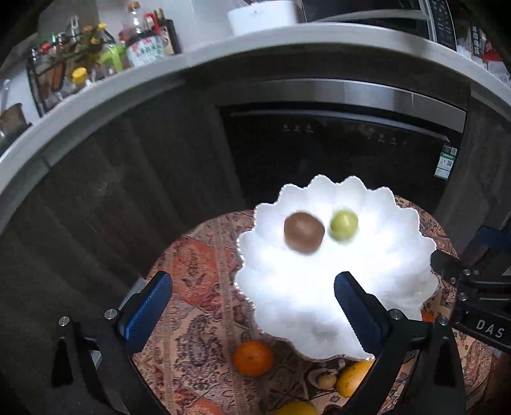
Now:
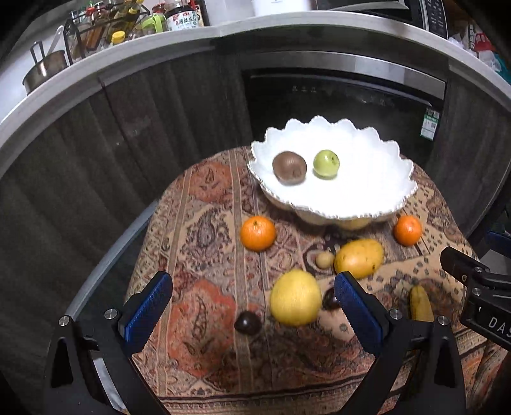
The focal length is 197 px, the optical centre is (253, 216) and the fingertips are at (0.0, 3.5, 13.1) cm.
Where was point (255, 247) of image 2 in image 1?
[251, 373]
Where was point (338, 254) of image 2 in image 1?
[341, 377]
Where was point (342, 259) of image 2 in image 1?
[344, 385]
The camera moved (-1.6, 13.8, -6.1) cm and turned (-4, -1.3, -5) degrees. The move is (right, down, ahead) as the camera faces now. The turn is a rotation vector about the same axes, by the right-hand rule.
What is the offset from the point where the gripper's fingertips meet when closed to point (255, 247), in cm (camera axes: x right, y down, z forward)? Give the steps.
Same point in image 1: (251, 373)
Lens distortion: too large to triangulate
Estimated depth ~ 25.6 cm
Right of the camera = (x - centre x) * depth / focal length = (255 - 253) * 25.6 / 197 = 0.3 cm
Down from the camera = (y - centre y) * depth / focal length = (247 - 216) * 25.6 / 197 = 4.0 cm
Offset = (right, down, depth) - fingertips = (0.3, 4.0, 25.6) - (0.0, 3.5, 13.1) = (0.3, 0.5, 12.5) cm
Is that point where the fingertips would close? no
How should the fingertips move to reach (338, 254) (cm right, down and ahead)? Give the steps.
Same point in image 1: (341, 377)
Lens distortion: too large to triangulate
Estimated depth ~ 22.1 cm
Right of the camera ~ 10.3 cm
Down from the camera ~ 4.6 cm
Offset = (right, down, depth) - fingertips = (10.3, 4.6, 22.1) - (0.0, 3.5, 13.1) = (10.3, 1.1, 9.0) cm
Is that point where the fingertips would close? no
